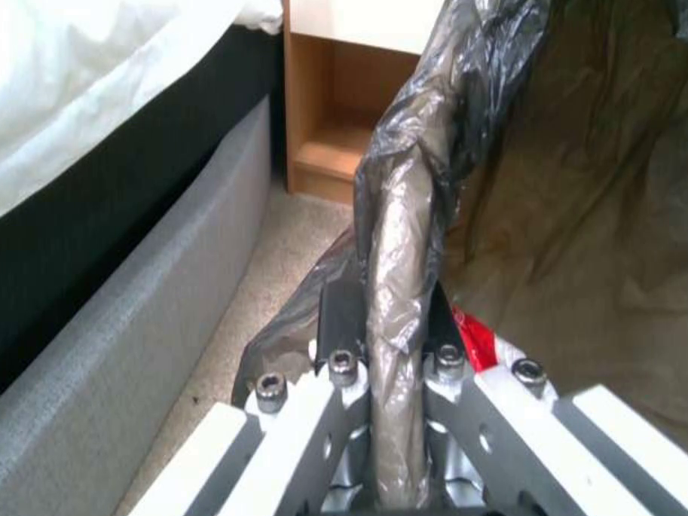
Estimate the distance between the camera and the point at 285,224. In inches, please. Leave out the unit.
31.4
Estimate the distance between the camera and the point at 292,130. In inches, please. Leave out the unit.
32.2
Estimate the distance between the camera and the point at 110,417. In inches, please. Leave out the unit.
16.5
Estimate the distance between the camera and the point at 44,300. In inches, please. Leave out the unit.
14.3
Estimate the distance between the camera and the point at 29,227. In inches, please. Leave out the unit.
12.9
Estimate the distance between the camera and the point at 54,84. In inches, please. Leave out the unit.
10.9
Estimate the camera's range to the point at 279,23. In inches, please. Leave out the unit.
27.5
